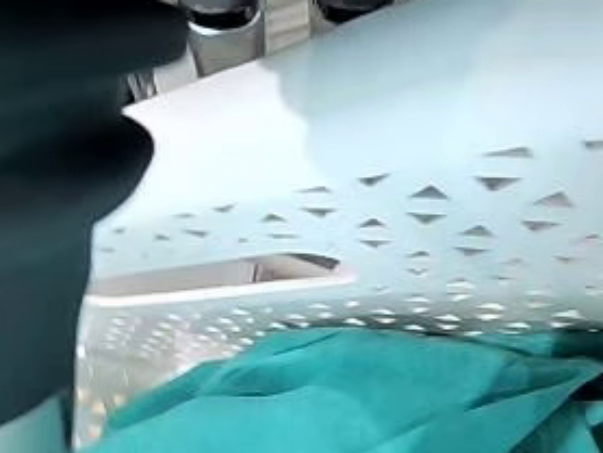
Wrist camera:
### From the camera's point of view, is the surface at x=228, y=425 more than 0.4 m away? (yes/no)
No.

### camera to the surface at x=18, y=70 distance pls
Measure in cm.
It's 4.9 cm away.

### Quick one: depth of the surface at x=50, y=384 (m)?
0.065 m from the camera.

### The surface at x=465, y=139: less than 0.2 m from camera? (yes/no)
Yes.

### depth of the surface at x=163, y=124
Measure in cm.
The depth is 11.1 cm.

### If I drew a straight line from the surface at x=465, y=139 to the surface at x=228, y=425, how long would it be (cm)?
It comes to 15.0 cm.

